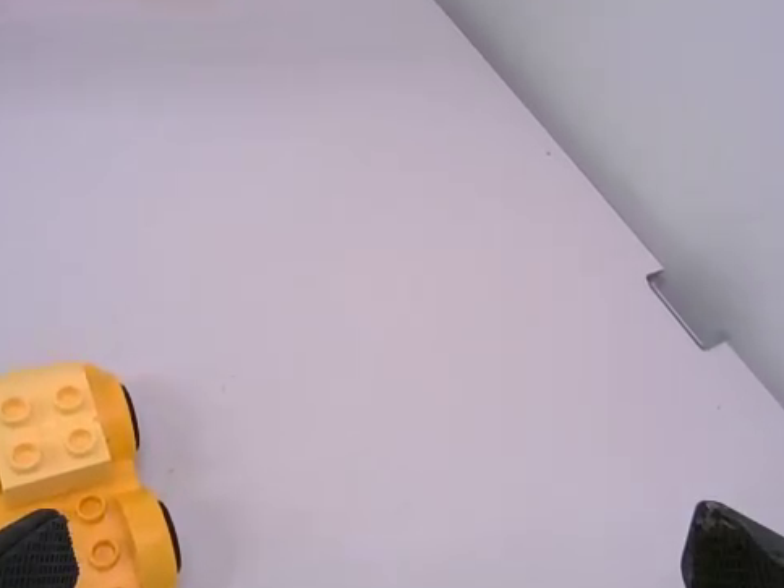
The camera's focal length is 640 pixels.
With respect to the gripper tips, the lateral displacement of the yellow car at column 31, row 439 is 10.9 cm to the left.
The forward distance from the fingertips along the gripper's pointing direction to the yellow car at column 31, row 439 is 9.0 cm.
